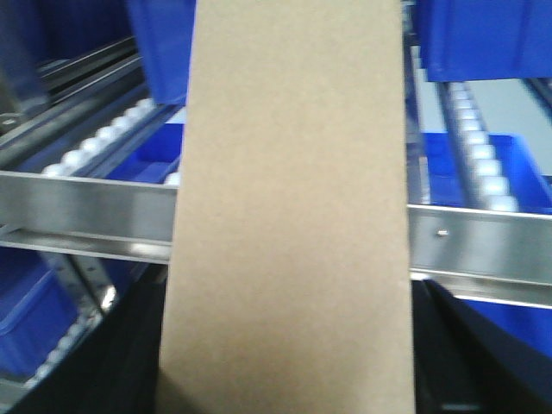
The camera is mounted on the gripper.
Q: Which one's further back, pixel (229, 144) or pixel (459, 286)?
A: pixel (459, 286)
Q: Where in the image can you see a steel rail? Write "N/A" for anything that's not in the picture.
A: (78, 210)
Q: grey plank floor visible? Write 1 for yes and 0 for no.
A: 0
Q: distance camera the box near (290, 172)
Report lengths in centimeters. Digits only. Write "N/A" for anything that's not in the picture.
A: 9.5
